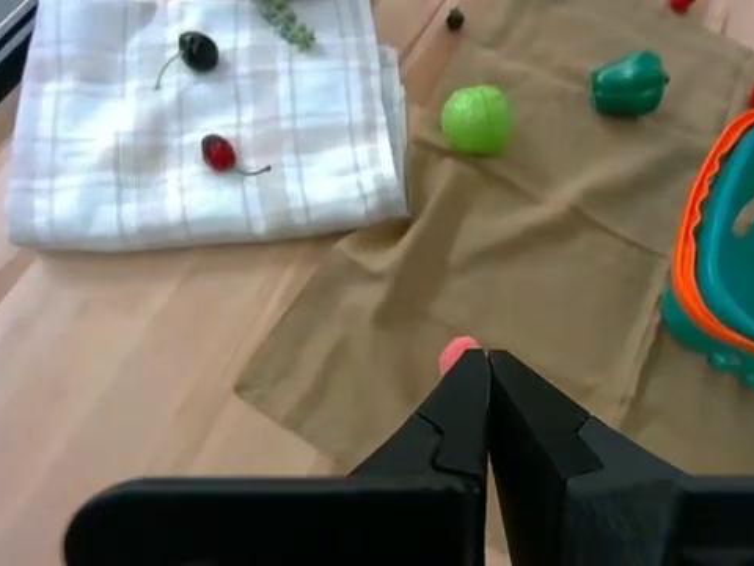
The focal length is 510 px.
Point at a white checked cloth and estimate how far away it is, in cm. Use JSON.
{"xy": [115, 189], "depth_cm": 32.1}
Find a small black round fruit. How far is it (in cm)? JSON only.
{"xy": [456, 25], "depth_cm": 41.8}
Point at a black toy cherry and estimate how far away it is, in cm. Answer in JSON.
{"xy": [198, 47], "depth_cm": 34.4}
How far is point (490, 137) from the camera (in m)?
0.36
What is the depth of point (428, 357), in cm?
33.2
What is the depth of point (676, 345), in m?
0.35
